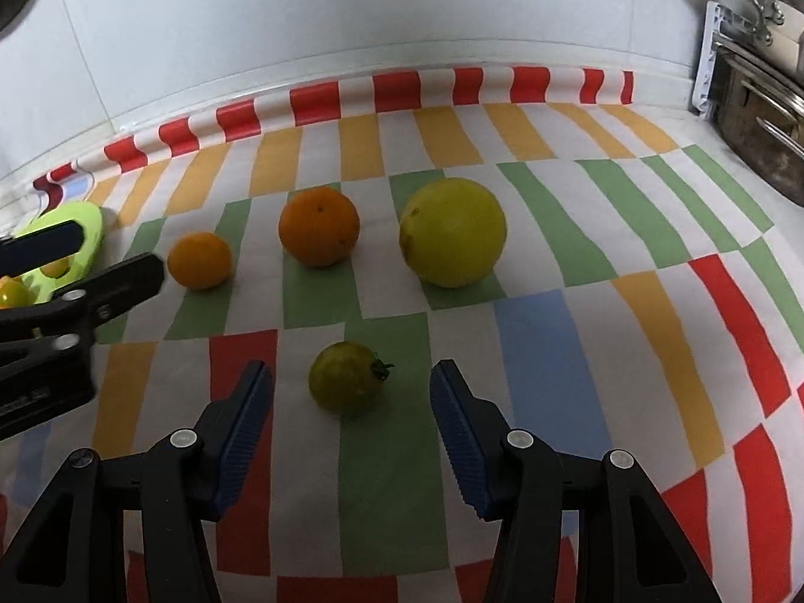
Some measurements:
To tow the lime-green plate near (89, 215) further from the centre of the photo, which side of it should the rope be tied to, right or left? Left
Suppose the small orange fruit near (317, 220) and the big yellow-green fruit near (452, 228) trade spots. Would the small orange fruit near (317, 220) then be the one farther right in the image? Yes
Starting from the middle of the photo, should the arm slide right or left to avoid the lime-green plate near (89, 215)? Right
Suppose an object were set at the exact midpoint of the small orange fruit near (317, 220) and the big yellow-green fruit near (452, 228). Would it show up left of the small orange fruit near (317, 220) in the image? No
